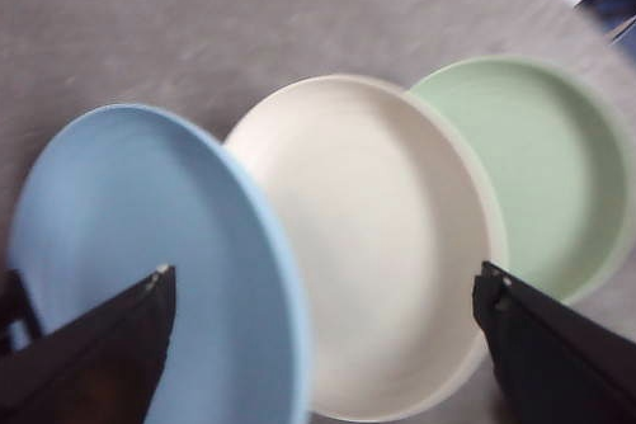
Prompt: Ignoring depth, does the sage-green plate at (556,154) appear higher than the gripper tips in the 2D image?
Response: yes

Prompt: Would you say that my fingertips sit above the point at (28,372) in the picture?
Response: yes

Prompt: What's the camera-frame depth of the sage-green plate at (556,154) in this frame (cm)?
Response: 45.0

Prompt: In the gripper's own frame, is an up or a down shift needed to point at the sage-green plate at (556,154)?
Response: down

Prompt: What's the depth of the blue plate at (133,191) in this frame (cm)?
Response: 30.0

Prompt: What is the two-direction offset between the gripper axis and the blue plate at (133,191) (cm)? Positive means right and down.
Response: [-10.1, 4.5]

